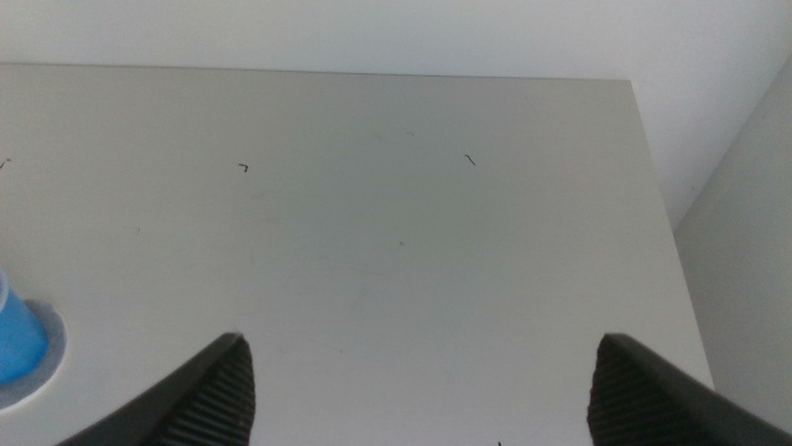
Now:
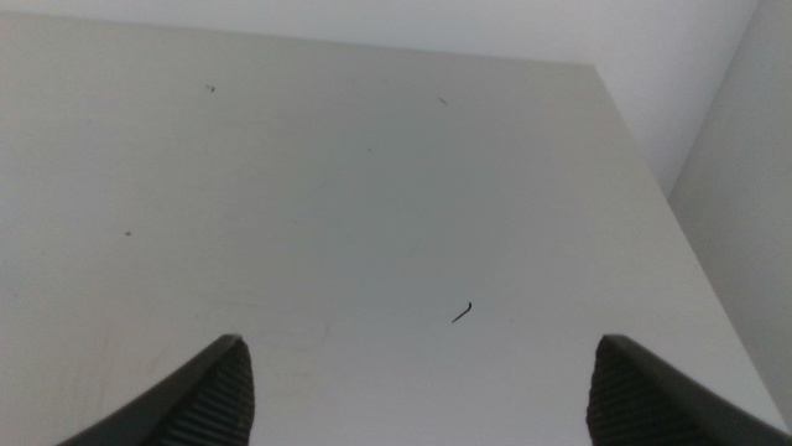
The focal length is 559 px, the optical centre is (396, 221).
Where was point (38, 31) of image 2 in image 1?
[77, 116]
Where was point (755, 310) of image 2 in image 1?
[778, 334]
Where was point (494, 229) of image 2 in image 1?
[525, 342]
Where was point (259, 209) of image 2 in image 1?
[313, 339]
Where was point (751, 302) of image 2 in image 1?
[775, 325]
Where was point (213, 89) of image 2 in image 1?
[253, 180]
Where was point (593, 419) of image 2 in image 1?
on the gripper
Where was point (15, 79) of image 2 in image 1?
[71, 191]
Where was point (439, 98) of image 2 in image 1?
[469, 162]
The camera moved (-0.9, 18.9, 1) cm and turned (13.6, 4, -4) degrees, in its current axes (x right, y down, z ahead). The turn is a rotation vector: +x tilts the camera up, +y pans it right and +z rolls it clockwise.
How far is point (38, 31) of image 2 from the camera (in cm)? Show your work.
Match in image 1: (77, 116)
Lens distortion: small
Corrected for the turn = (77, 116) rotated by (-13.6, -4, 4) degrees = (34, 224)
Shift in y = 224 - 31 = 193 px
Pixels from centre = 224 - 221 = 3 px
Depth = (focal length · move down - pixels from centre · move ahead) / shift = (559 · 18.9 - 3 · 1) / 193 = (10565.1 - 3) / 193 = 10562.1 / 193 = 54.7 cm
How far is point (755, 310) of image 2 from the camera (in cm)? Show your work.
Match in image 1: (778, 334)
Lens distortion: small
Corrected for the turn = (778, 334) rotated by (-13.6, -4, 4) degrees = (739, 500)
Shift in y = 500 - 310 = 190 px
Pixels from centre = 500 - 221 = 279 px
Depth = (focal length · move down - pixels from centre · move ahead) / shift = (559 · 18.9 - 279 · 1) / 190 = (10565.1 - 279) / 190 = 10286.1 / 190 = 54.1 cm
